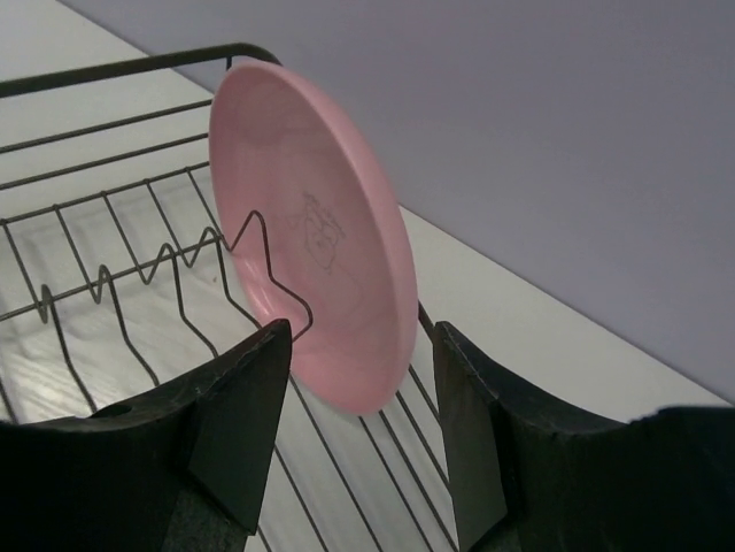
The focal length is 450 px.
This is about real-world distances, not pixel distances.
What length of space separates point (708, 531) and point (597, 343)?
46.3 centimetres

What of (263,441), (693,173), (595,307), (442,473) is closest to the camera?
(263,441)

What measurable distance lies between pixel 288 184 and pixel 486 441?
0.204 m

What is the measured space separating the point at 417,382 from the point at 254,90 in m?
0.246

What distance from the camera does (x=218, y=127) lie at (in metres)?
0.269

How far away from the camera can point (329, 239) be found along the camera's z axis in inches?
9.29

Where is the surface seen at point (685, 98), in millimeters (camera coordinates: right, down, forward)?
(168, -96, 244)

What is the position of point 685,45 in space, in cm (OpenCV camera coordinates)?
(15.4, -11.4, 22.3)

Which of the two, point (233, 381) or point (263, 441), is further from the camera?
point (263, 441)

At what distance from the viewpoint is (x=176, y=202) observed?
35.3 cm

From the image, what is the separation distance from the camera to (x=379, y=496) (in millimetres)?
328

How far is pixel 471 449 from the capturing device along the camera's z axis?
0.287ft

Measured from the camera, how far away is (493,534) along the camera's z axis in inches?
3.00

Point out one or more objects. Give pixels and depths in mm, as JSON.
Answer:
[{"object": "pink plate", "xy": [322, 230], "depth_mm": 240}, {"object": "wavy divider", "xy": [172, 259], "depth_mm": 335}]

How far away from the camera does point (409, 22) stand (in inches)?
10.73

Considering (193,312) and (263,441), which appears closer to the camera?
(263,441)

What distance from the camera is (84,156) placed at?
34.0 cm

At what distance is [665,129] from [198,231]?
0.326m
